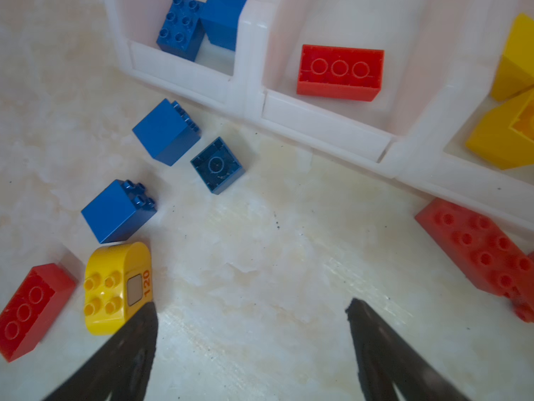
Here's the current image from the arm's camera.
How much left-right adjustment before the fingers are lined up with the blue brick @ x=120, y=209? Report lengths in millimeters. A rough figure will do. Leave out the unit. Count right as positive.
Answer:
-106
Please report the distance between the fingertips and the glossy yellow brick @ x=524, y=133. Report lengths in millimeters. A rough figure will do. Leave out the unit.
Answer:
206
How much approach distance remains between the fingertips and the blue brick @ x=120, y=209? Report lengths in millimeters. A rough figure will do. Leave out the unit.
Answer:
99
